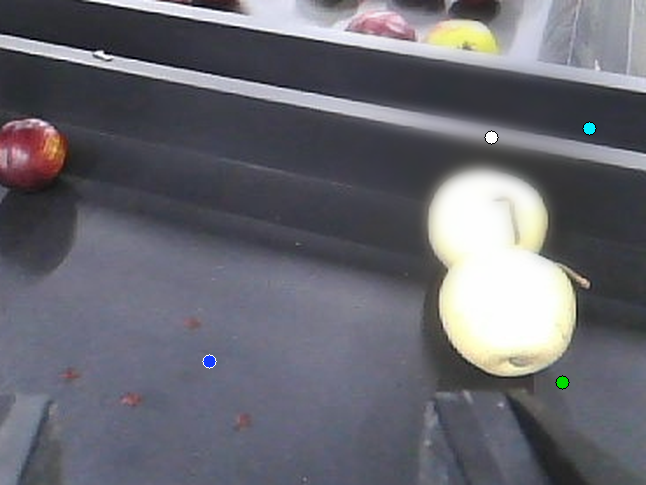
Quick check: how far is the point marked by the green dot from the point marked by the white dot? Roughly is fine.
21 centimetres
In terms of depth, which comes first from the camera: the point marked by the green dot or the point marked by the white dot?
the point marked by the green dot
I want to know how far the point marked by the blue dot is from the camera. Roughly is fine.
58 centimetres
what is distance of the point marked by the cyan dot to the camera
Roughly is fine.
78 centimetres
